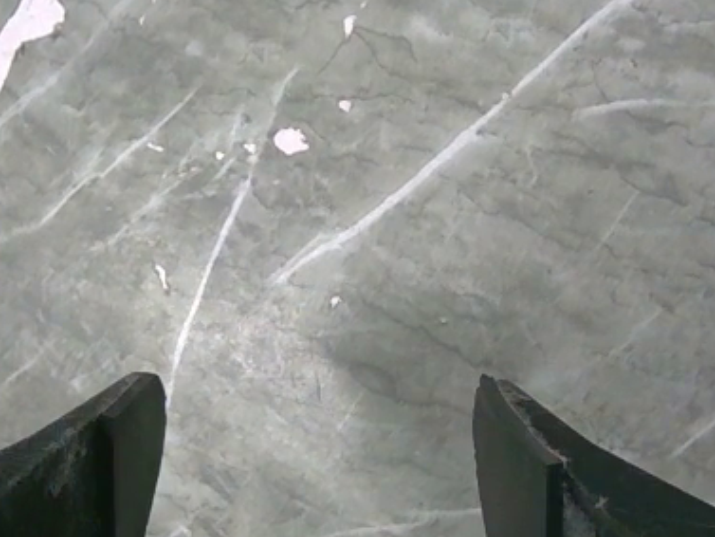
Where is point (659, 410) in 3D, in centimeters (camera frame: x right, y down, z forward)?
(6.1, 2.9, 16.5)

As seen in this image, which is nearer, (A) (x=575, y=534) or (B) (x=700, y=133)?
(A) (x=575, y=534)

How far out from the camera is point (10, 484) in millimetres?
92

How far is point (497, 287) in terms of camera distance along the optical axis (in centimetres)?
17.5

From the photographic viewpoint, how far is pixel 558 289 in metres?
0.171

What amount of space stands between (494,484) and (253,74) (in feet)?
0.372

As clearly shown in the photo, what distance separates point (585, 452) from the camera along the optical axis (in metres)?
0.102

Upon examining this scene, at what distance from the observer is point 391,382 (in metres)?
0.184

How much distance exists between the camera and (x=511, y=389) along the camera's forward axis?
133 mm

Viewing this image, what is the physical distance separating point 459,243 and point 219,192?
0.060 metres

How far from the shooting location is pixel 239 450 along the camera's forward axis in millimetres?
197

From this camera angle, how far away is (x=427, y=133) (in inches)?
7.07

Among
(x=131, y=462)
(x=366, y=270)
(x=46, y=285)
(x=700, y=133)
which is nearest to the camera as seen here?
(x=131, y=462)

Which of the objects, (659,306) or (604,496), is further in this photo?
(659,306)

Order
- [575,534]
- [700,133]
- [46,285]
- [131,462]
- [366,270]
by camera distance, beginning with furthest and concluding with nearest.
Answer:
[46,285] > [366,270] > [700,133] > [131,462] > [575,534]

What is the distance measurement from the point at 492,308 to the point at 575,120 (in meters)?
0.042

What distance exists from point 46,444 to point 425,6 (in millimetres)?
121

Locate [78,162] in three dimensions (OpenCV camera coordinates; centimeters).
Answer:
(-7.1, -2.7, 21.0)

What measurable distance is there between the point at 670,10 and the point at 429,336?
82mm

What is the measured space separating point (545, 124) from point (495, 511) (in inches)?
3.32

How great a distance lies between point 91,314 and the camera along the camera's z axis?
210 mm

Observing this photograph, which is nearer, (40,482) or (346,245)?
(40,482)

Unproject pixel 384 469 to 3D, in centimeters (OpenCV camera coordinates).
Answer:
(0.6, 4.5, 18.5)
